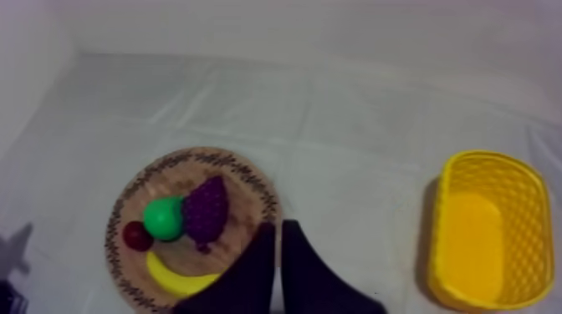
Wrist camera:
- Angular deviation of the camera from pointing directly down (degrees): 33
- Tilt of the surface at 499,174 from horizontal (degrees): 83
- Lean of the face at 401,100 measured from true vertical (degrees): 90
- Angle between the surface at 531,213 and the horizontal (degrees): 77
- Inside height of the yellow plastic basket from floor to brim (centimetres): 10.5
